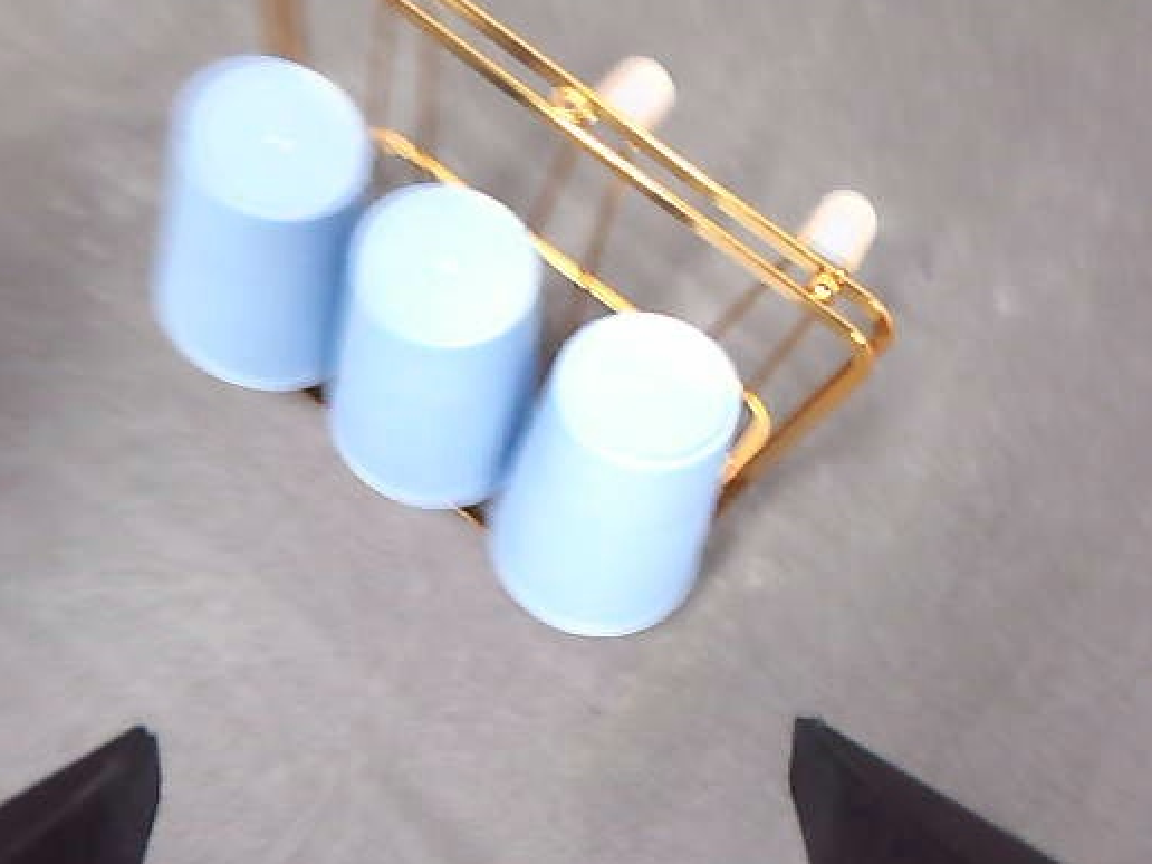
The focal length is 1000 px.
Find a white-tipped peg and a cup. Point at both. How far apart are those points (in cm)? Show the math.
White-tipped peg: at (842, 226), depth ≈ 32.7 cm
Cup: at (271, 155), depth ≈ 31.1 cm
Offset across the image ≈ 18.2 cm
Depth offset = 32.7 - 31.1 = 1.6 cm
Total distance = sqrt(offset across the image^2 + depth offset^2) = sqrt(18.2^2 + 1.6^2) = 18.3 cm
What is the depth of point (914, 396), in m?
0.474
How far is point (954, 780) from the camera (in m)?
0.423
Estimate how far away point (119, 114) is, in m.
0.478
